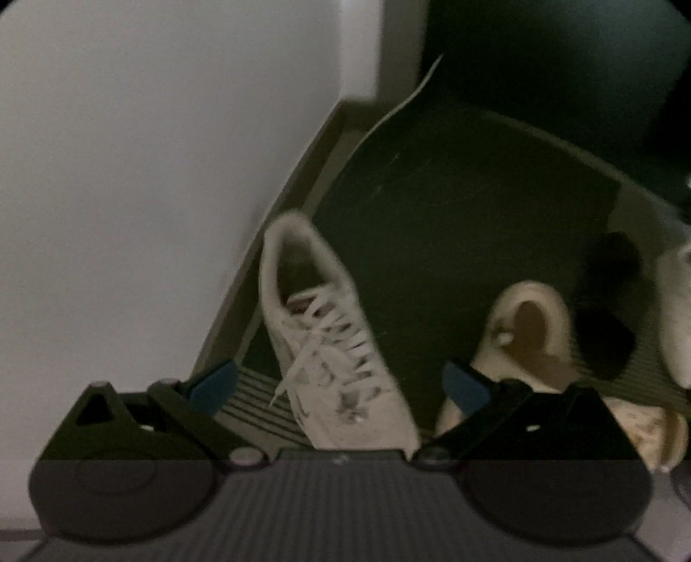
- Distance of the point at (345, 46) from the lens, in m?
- 0.38 m.
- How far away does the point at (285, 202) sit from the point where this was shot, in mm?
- 346 mm.
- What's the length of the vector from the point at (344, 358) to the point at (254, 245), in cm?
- 15 cm.
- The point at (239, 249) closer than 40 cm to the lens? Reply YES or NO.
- YES.
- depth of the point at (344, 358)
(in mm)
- 230 mm.
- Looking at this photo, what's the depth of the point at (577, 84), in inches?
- 17 in.
